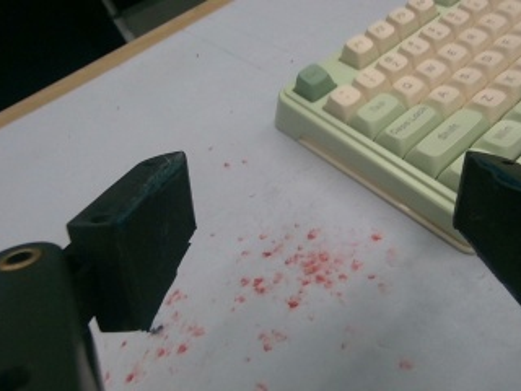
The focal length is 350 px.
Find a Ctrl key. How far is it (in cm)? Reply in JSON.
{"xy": [315, 85], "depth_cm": 19.9}
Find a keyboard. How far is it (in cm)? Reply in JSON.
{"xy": [499, 77], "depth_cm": 18.1}
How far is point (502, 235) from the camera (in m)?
0.085
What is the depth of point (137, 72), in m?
0.344
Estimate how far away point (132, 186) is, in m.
0.082
